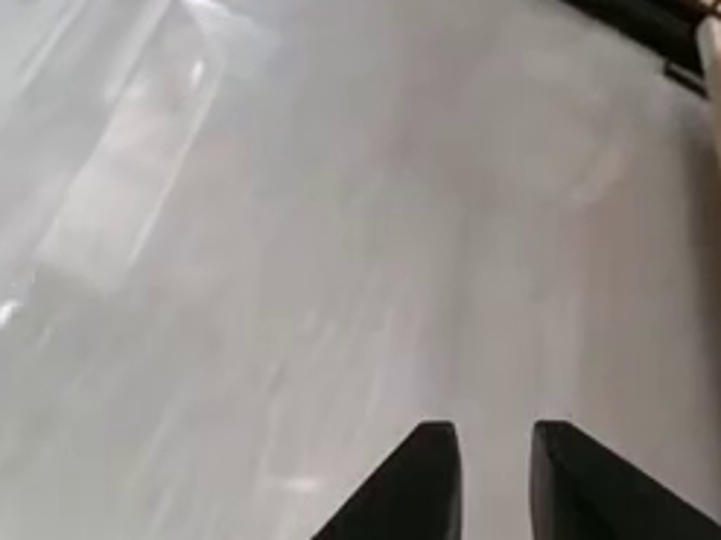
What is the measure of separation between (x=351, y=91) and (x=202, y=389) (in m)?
0.180

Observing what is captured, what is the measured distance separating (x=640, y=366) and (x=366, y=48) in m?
0.191

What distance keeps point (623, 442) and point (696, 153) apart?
0.238 metres

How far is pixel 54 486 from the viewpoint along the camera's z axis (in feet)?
0.801

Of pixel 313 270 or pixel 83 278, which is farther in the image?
pixel 313 270

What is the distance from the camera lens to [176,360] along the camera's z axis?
28.6cm

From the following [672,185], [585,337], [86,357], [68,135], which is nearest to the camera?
[86,357]

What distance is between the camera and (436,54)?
0.470m

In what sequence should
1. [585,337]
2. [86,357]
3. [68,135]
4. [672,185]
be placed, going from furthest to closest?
[672,185] > [585,337] > [68,135] > [86,357]

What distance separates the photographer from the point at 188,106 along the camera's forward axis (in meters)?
0.365

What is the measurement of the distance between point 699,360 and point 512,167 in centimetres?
11.9

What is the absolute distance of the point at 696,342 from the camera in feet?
1.323

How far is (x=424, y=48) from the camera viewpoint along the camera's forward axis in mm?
468

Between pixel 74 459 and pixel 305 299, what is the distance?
0.328ft

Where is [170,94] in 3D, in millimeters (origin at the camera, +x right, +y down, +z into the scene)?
(-70, -65, 365)

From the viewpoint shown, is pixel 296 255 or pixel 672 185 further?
pixel 672 185

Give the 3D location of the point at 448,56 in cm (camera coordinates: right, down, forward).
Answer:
(4.4, -10.4, 47.2)

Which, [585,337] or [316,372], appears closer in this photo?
[316,372]

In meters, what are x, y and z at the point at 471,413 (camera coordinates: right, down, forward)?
(0.038, 0.049, 0.321)

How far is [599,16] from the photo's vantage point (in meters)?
0.572

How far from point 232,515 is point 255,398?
0.132 feet

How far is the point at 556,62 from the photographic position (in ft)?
1.694

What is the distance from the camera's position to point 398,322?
1.102ft
